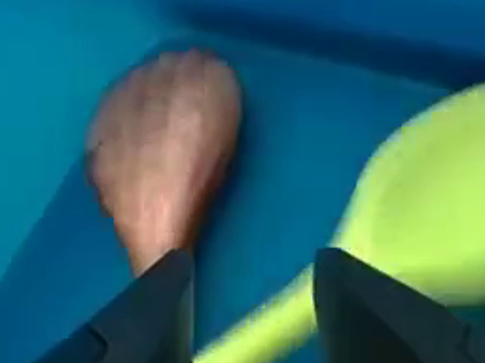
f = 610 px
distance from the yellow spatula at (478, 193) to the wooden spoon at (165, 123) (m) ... 0.097
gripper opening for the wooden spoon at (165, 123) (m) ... 0.048
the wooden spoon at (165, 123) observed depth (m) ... 0.203
